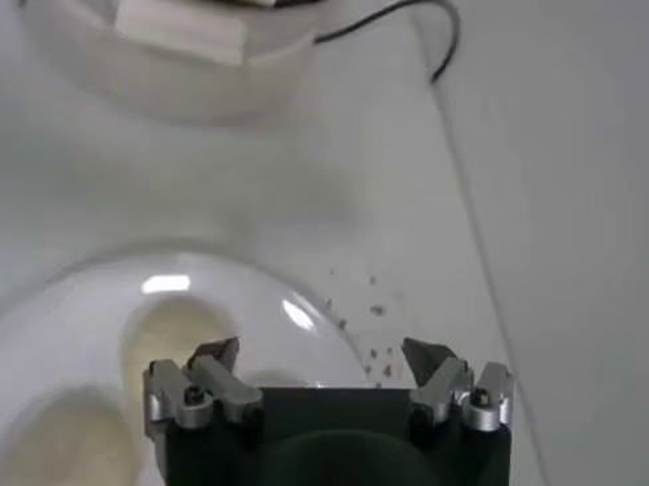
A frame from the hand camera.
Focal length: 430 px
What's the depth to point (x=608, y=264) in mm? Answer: 388 millimeters
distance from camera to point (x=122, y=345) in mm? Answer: 307 millimeters
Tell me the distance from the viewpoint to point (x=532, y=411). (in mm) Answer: 427 millimeters
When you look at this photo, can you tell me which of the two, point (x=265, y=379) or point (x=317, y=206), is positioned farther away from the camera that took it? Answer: point (x=317, y=206)
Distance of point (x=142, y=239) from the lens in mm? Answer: 329 millimeters
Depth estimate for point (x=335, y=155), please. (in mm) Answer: 419 millimeters
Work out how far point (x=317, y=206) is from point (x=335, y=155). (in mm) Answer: 58 millimeters
